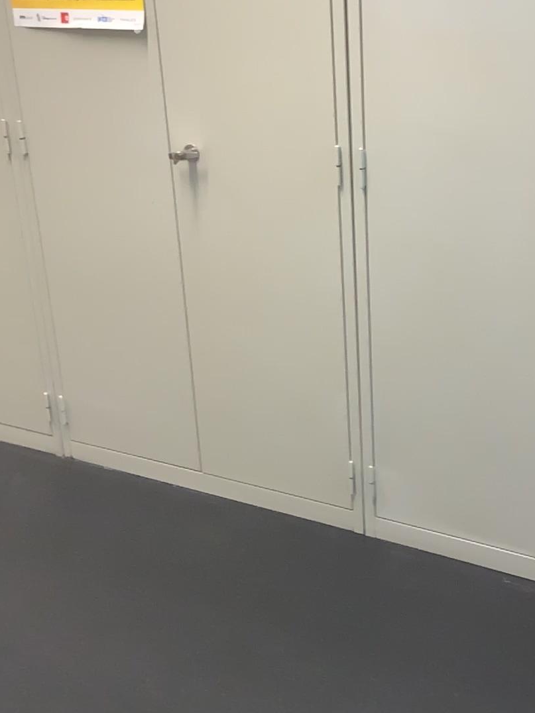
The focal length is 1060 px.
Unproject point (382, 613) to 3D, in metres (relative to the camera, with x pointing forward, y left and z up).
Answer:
(2.40, -0.26, -0.57)

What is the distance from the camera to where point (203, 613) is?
8.03 feet

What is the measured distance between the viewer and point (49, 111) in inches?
108

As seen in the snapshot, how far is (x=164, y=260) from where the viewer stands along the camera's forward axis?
2716 mm

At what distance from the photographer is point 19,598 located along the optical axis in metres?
2.55

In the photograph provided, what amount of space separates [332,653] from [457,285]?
2.73 ft

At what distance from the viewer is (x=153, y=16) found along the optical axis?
246 centimetres

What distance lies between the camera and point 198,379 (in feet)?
9.23

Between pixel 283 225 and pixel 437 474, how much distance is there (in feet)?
2.27

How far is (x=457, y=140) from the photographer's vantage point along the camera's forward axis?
2.17m

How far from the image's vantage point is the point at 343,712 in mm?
2118

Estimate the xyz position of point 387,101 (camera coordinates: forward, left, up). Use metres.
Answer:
(2.22, -0.25, 0.54)

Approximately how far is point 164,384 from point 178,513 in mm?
345

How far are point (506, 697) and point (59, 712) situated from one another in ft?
2.91

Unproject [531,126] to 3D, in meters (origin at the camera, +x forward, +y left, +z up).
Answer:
(2.07, -0.53, 0.46)

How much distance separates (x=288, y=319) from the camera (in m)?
2.58
